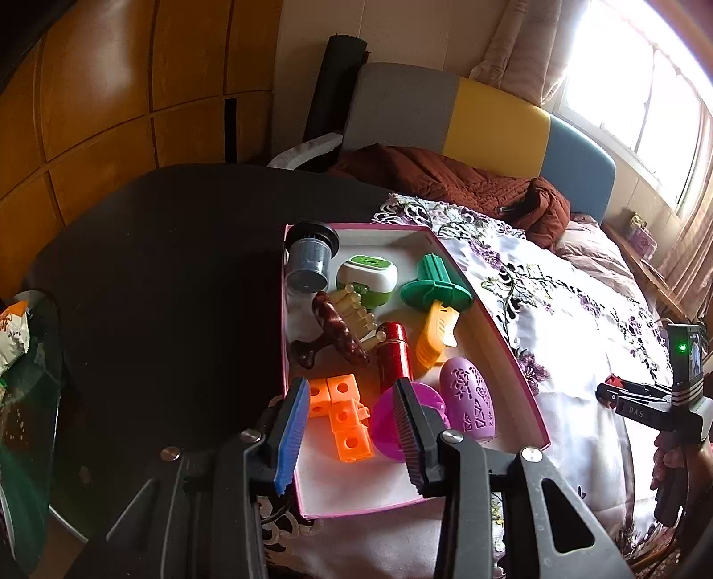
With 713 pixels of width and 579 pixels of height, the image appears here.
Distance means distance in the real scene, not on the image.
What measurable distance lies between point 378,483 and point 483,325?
0.176 meters

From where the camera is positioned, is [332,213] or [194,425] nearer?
[194,425]

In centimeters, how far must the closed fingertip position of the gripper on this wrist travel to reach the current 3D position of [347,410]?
5.3

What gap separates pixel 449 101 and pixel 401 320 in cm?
93.9

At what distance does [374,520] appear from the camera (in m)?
0.142

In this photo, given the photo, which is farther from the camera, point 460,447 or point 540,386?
point 540,386

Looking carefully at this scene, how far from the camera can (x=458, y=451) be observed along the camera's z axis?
6.8cm

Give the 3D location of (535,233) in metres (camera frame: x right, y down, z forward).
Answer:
(0.512, -0.216, 0.612)

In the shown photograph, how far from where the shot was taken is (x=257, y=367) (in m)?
0.214

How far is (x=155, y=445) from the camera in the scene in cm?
15.3

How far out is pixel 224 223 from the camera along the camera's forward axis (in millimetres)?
360

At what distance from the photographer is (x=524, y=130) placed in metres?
0.683

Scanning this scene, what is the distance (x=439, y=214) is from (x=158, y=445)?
1.586ft

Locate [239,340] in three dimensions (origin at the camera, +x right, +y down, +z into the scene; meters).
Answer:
(-0.098, 0.027, 0.230)

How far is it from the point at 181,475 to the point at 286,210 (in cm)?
39.9

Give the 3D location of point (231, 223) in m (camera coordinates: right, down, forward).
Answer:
(-0.174, -0.128, 0.361)

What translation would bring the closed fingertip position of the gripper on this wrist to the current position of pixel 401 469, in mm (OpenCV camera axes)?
(36, 75, 35)

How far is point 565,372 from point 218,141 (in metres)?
1.278

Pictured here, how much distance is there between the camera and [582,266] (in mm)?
541

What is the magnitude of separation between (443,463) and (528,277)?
400 millimetres

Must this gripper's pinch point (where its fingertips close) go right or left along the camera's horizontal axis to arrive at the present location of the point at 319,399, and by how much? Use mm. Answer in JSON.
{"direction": "left", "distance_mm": 20}

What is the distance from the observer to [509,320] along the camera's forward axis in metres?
0.298

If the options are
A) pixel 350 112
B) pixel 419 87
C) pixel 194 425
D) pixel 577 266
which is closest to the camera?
pixel 194 425

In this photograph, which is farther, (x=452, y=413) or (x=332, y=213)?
(x=332, y=213)

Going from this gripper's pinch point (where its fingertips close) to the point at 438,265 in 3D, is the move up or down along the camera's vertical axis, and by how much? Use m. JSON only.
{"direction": "up", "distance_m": 0.083}

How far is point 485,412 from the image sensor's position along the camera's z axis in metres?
0.173

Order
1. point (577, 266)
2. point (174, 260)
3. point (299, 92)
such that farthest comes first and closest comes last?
point (299, 92) > point (577, 266) > point (174, 260)
